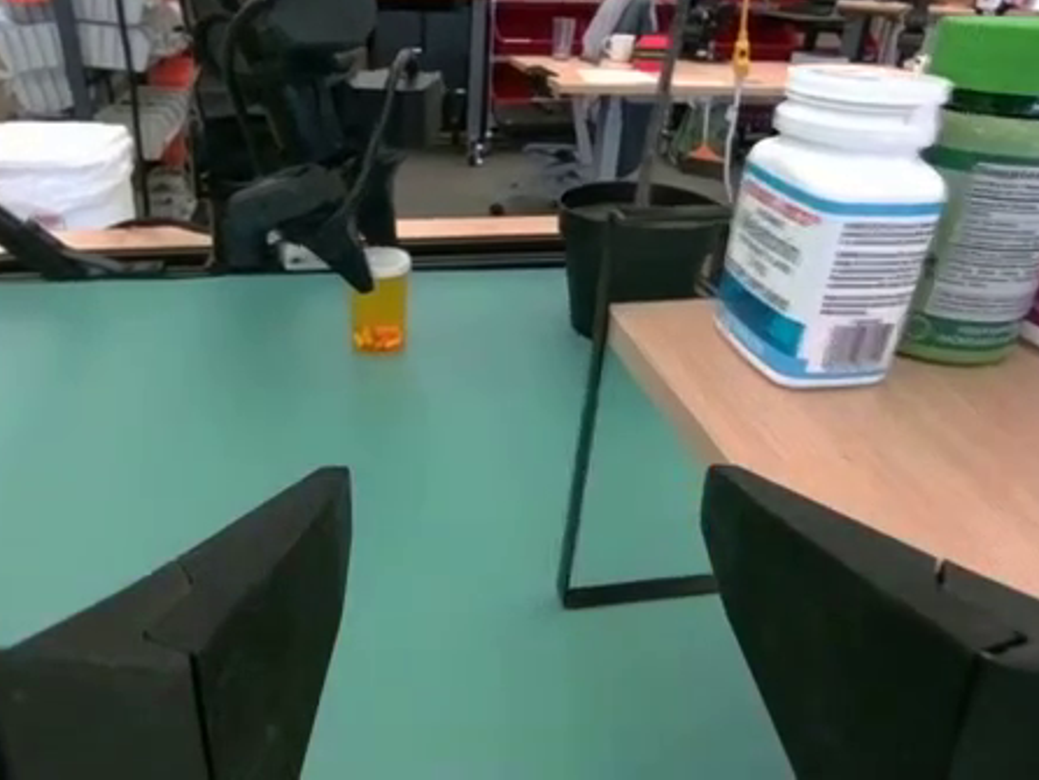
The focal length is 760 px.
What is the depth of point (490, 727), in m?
0.28
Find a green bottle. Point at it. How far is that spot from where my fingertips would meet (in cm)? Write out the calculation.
Where the fingertips would meet: pixel (527, 492), depth ≈ 10.9 cm
Green bottle: pixel (1026, 68), depth ≈ 19.5 cm
Ahead = object depth − fingertip depth = 19.5 − 10.9 = 8.6 cm
Right of the fingertips ≈ 13.9 cm
Down from the fingertips ≈ -9.6 cm
Distance = √(ahead² + right² + down²) = √(8.6² + 13.9² + (-9.6)²) = 19.0 cm
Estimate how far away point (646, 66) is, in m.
2.65
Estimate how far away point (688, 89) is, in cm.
231.7
